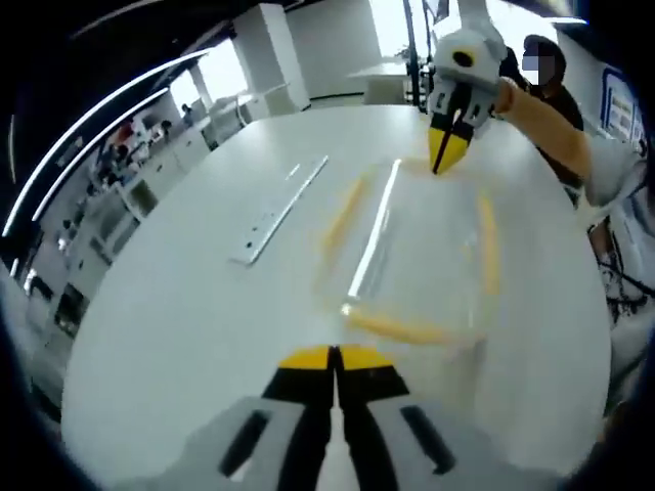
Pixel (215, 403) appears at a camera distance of 16.6 centimeters.
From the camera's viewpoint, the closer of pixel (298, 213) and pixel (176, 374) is pixel (176, 374).
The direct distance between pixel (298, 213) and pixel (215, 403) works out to 29.9 centimeters.
